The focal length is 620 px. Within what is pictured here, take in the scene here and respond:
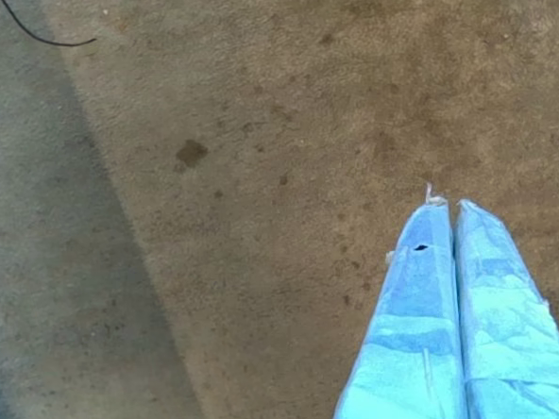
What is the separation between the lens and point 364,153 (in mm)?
479

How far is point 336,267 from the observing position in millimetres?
503

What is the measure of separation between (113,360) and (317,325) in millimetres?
185

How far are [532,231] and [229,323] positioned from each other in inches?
10.40

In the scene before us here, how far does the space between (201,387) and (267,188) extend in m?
0.191

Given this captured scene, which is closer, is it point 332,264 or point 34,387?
point 332,264

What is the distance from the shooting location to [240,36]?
1.578 ft

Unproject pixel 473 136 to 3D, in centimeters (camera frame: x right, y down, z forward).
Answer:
(14.9, -5.7, 45.8)

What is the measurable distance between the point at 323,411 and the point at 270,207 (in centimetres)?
18.9

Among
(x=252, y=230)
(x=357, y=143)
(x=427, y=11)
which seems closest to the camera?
(x=427, y=11)

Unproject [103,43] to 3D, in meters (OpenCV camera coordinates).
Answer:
(-0.130, -0.125, 0.505)

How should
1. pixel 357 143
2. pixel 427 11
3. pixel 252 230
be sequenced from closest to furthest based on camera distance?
pixel 427 11 < pixel 357 143 < pixel 252 230

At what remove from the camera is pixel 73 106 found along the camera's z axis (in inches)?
20.48

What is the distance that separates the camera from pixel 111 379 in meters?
0.567

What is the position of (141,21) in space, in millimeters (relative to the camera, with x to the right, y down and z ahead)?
(-100, -140, 495)

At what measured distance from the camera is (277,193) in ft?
1.641

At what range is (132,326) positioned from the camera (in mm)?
551

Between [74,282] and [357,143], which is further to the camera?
[74,282]

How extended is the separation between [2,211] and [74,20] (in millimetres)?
169

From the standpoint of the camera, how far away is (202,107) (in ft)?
1.636

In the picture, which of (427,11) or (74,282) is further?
(74,282)

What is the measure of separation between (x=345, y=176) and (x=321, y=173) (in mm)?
19

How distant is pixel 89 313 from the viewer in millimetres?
557
